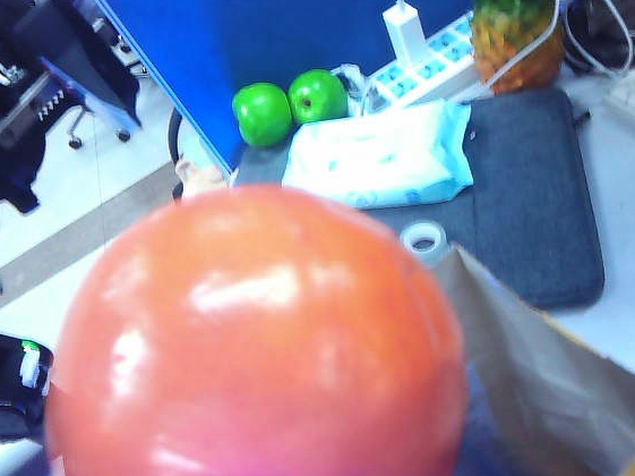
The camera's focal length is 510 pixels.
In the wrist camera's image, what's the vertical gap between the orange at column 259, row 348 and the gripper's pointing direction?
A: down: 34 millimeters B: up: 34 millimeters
B
